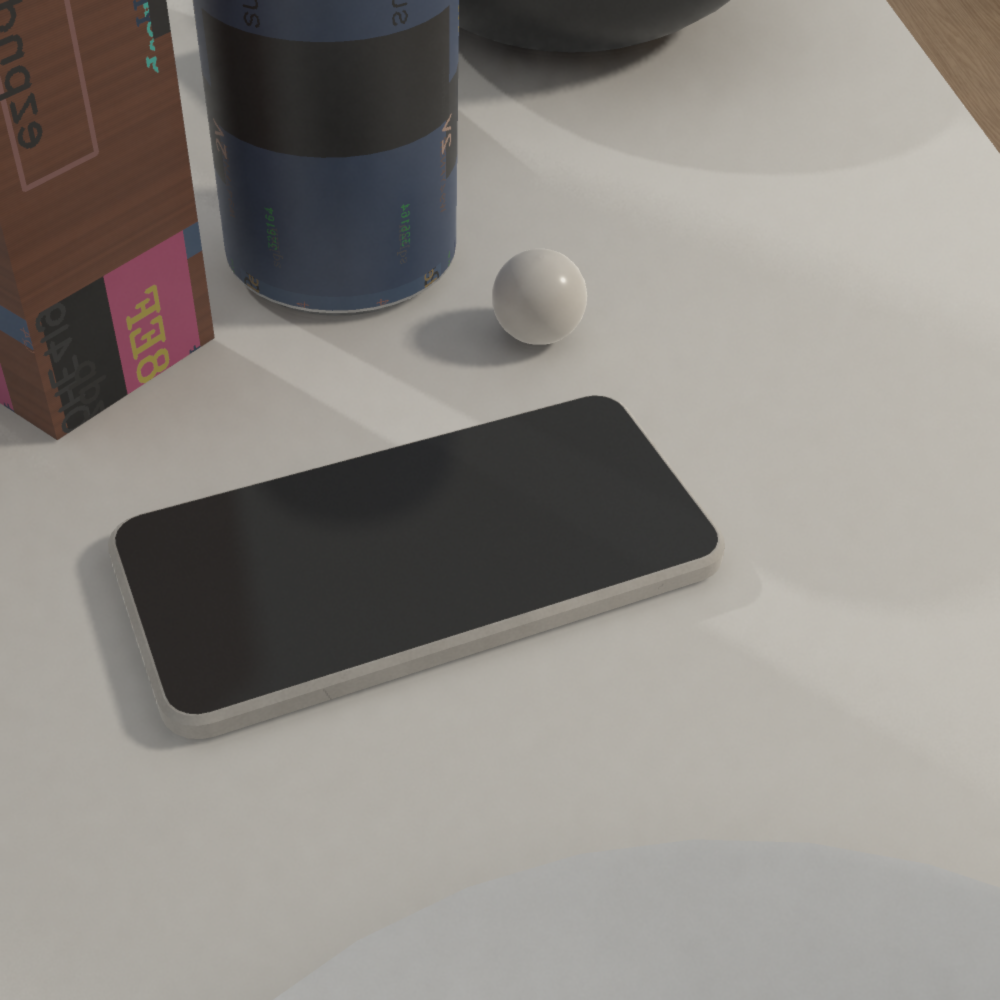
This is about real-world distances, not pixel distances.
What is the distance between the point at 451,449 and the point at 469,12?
0.217 m

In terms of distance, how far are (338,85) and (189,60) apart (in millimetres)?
198

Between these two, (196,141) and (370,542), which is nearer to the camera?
(370,542)

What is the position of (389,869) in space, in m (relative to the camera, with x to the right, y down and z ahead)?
(-0.023, 0.078, 0.288)

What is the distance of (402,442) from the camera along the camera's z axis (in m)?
0.382

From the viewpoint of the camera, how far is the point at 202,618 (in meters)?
0.324

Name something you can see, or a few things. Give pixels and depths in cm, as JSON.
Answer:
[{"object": "phone", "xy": [402, 561], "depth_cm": 33.9}]

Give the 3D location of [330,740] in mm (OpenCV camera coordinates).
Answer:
(-38, 54, 310)

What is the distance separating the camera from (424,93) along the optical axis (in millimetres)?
380

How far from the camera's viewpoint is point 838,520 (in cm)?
36.6

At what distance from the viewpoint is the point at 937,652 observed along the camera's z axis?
0.334m

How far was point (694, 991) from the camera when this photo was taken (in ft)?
0.844

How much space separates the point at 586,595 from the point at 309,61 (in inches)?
6.20

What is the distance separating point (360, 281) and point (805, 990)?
24.0 centimetres

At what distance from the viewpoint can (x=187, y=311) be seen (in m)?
0.396

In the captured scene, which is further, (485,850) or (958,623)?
(958,623)

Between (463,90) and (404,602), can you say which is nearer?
(404,602)

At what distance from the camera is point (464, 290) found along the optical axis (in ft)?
1.424
